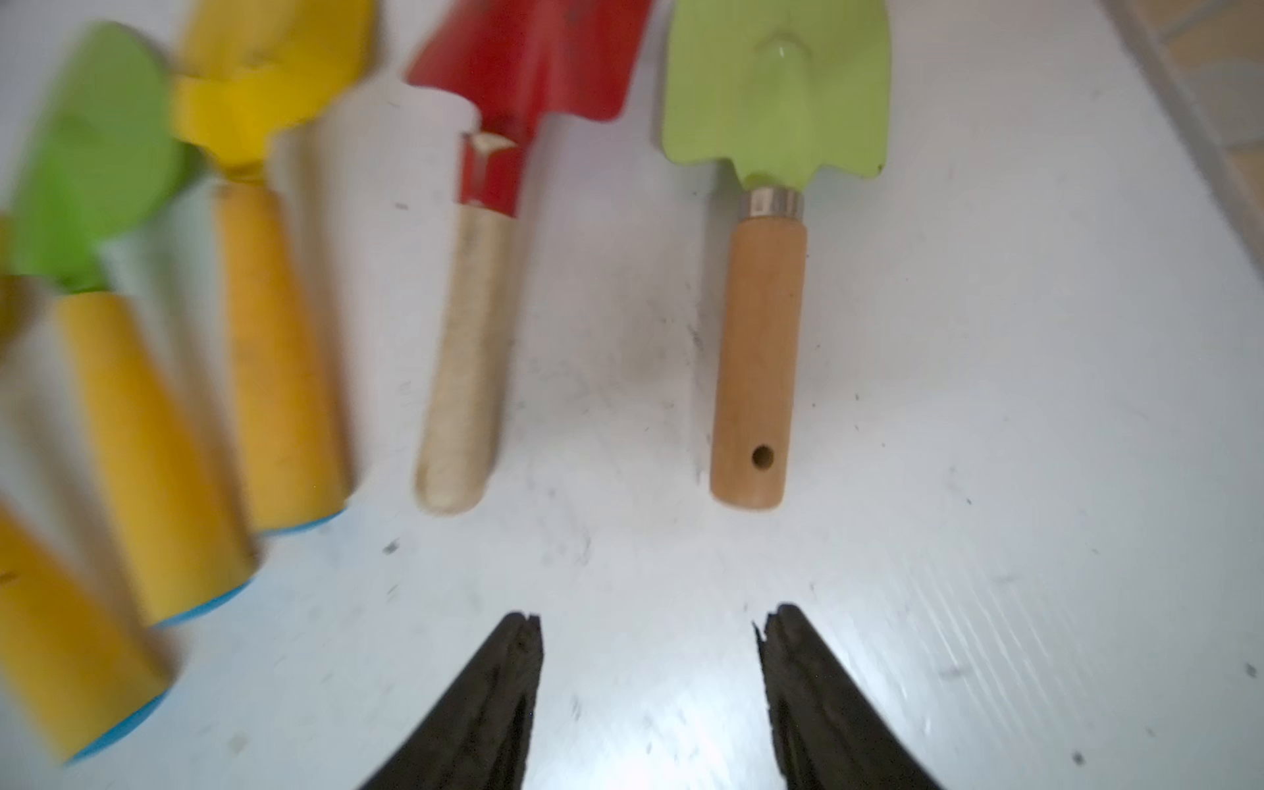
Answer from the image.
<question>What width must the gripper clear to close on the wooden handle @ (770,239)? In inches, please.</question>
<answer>0.9 inches</answer>
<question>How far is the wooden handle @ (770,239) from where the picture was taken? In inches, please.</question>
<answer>5.1 inches</answer>
